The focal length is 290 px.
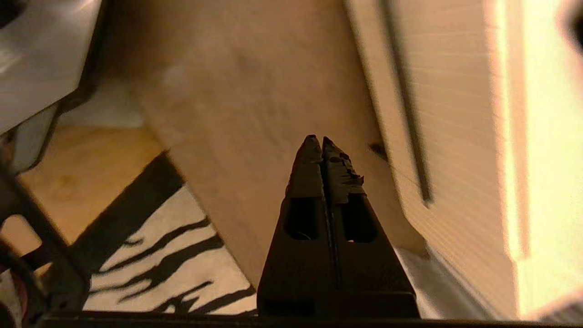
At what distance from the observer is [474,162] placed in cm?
35.1

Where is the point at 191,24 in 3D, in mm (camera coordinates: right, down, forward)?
(-192, -271, 559)

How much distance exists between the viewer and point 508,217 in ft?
1.112

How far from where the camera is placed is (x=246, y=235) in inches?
29.06

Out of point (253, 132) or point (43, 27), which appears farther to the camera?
point (253, 132)

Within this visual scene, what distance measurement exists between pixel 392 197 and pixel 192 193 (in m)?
0.509

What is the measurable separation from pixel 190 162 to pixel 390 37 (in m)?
0.469

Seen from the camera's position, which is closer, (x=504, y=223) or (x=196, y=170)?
(x=504, y=223)

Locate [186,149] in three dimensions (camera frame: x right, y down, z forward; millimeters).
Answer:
(-230, -36, 638)

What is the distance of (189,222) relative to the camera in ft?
2.278

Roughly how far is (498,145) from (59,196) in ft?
2.544

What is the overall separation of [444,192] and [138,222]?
2.068 feet

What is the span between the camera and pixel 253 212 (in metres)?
0.721

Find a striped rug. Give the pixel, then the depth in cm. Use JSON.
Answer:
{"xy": [150, 255], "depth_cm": 70.4}

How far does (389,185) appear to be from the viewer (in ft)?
2.526

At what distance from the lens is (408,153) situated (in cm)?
51.4

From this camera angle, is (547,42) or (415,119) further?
(415,119)

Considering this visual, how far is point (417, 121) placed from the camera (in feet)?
1.407
